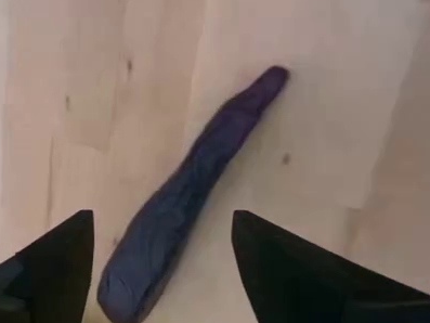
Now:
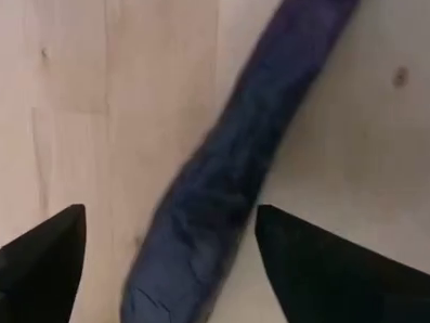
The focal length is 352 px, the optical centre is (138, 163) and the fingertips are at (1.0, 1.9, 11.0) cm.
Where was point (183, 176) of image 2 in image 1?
[151, 202]
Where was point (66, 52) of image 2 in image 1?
[84, 103]
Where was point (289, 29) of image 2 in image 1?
[223, 125]
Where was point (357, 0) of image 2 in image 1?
[260, 116]
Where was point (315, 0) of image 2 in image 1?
[236, 112]
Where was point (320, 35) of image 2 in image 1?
[237, 132]
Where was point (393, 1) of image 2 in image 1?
[286, 115]
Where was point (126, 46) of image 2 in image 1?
[127, 108]
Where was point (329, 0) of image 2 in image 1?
[244, 113]
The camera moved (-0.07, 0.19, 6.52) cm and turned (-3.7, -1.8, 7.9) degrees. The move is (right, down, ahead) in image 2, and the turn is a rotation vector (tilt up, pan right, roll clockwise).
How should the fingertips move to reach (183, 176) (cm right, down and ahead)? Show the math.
Match in image 1: (151, 202)
Lens distortion: small
Without the rotation = (151, 202) rotated by (3.7, 1.8, -7.9) degrees = (166, 176)
Disparity in x = 166 − 183 = -17 px
Pixels from centre = 166 − 138 = 28 px
Depth = (focal length × move right − pixels from centre × move ahead) / disparity = (352 × (-0.07) − 28 × 6.52) / (-17) = (-24.64 − 182.56) / (-17) = -207.2 / (-17) = 12.2 cm
Right of the camera = (x − centre x) × depth / focal length = (183 − 138) × 12.2 / 352 = 1.6 cm
Down from the camera = (y − centre y) × depth / focal length = (176 − 163) × 12.2 / 352 = 0.5 cm
Offset = (right, down, depth) − fingertips = (1.6, 0.5, 12.2) − (1.0, 1.9, 11.0) = (0.6, -1.4, 1.2) cm
Between the fingers? no
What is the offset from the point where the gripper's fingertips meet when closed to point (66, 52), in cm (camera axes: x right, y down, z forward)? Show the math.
Match in image 1: (84, 103)
Lens distortion: small
Without the rotation = (84, 103) rotated by (3.7, 1.8, -7.9) degrees = (85, 87)
Disparity in y = 87 − 52 = 35 px
Pixels from centre = 87 − 163 = -76 px
Depth = (focal length × move down − pixels from centre × move ahead) / disparity = (352 × 0.19 − (-76) × 6.52) / 35 = (66.88 − (-495.52)) / 35 = 562.4 / 35 = 16.1 cm
Right of the camera = (x − centre x) × depth / focal length = (66 − 138) × 16.1 / 352 = -3.3 cm
Down from the camera = (y − centre y) × depth / focal length = (52 − 163) × 16.1 / 352 = -5.1 cm
Offset = (right, down, depth) − fingertips = (-3.3, -5.1, 16.1) − (1.0, 1.9, 11.0) = (-4.3, -7.0, 5.1) cm
Between the fingers? no
